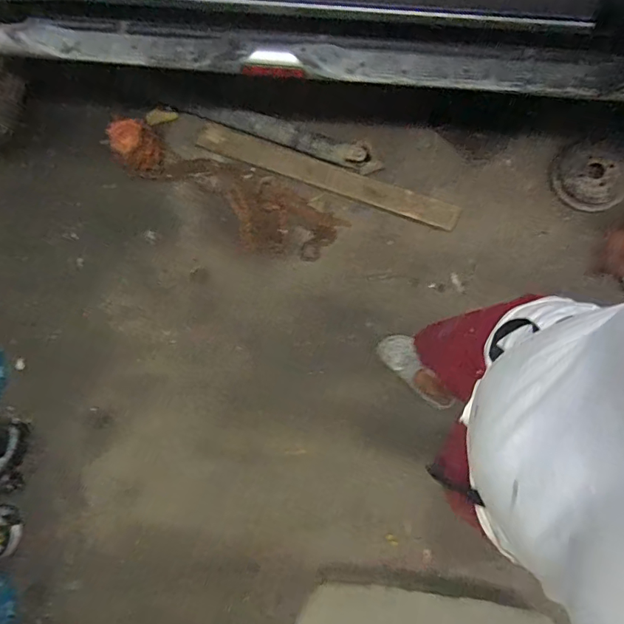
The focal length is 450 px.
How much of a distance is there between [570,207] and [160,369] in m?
1.492

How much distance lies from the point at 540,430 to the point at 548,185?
4.410 feet

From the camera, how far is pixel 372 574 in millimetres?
1357

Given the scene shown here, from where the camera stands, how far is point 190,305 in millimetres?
1604

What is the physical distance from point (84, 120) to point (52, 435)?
3.582ft

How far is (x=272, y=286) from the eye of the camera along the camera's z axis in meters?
1.576

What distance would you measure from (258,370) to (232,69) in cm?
90.3

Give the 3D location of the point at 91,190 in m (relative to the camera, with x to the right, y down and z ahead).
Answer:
(-0.801, -0.449, 1.703)

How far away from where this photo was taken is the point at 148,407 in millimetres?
1601

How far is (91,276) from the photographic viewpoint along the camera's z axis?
5.711 ft

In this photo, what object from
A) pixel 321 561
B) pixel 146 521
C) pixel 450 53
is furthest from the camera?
pixel 146 521

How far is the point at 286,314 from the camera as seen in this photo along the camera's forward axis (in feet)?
5.140

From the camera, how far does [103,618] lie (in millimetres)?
1547

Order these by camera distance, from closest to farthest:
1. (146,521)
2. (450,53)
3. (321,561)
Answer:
1. (450,53)
2. (321,561)
3. (146,521)

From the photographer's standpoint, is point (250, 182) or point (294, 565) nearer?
point (294, 565)

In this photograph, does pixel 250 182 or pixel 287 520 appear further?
pixel 250 182

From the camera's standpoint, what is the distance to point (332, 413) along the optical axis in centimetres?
147.2

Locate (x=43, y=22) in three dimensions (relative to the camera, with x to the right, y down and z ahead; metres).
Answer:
(-0.666, -0.725, 1.156)

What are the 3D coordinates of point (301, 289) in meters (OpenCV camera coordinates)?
(-0.032, -0.079, 1.575)

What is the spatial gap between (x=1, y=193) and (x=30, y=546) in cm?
122.6

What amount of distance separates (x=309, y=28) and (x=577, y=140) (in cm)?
89.0

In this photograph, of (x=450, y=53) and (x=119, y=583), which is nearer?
(x=450, y=53)

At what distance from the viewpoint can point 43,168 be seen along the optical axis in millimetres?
1689
